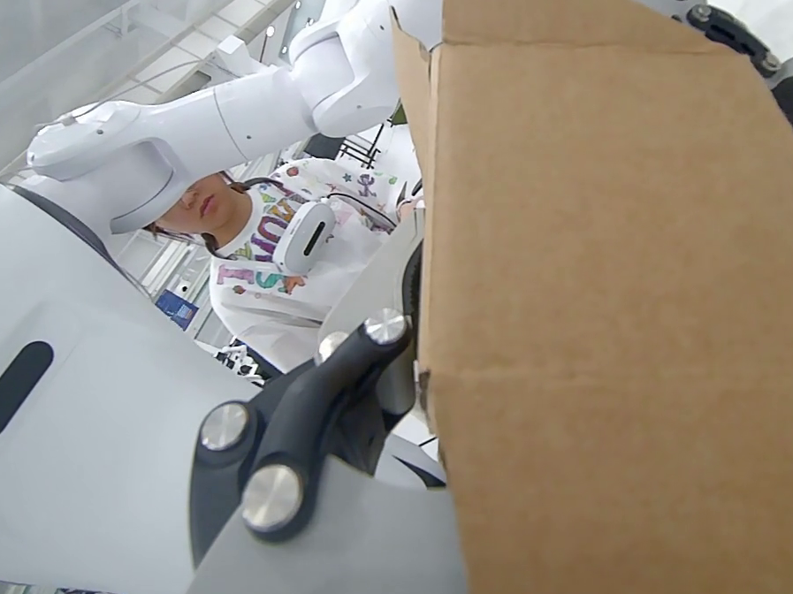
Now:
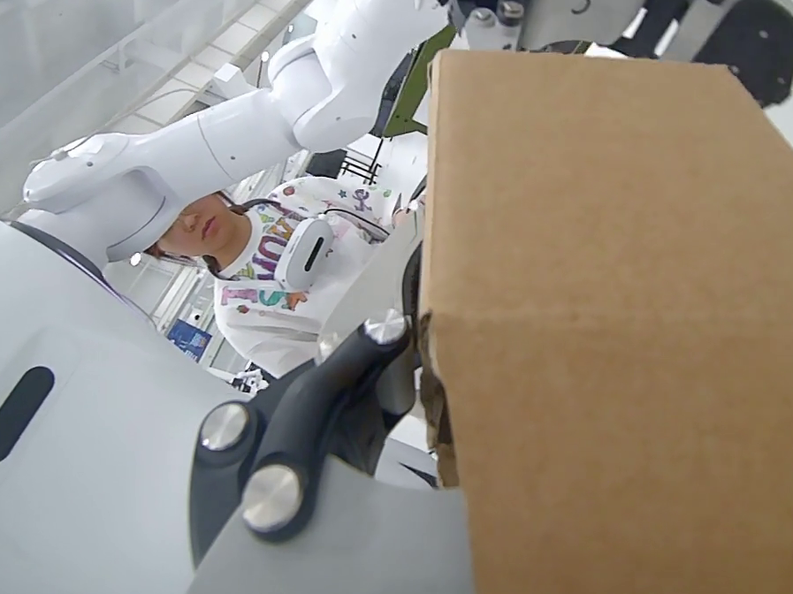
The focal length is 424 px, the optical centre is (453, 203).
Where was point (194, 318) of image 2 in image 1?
[181, 289]
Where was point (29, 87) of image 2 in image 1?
[29, 45]
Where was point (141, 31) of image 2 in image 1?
out of view
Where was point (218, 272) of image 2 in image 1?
[216, 250]
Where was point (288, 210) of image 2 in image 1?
[290, 192]
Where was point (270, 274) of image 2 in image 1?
[268, 255]
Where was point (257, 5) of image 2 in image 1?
out of view
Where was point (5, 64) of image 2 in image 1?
[6, 20]
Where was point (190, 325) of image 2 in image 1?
[177, 296]
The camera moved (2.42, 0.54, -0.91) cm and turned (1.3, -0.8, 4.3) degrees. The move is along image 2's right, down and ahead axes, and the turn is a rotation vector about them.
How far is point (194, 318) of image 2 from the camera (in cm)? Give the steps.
In image 1: (181, 289)
Lens distortion: small
Without the rotation = (181, 289) rotated by (-1.3, 0.8, -4.3) degrees = (195, 318)
Disparity in x = 195 - 194 = 1 px, too small to triangulate
Depth by eye ≈ 489.3 cm
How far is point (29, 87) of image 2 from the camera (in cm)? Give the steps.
In image 1: (29, 45)
Lens distortion: too large to triangulate
Depth by eye ≈ 410.7 cm
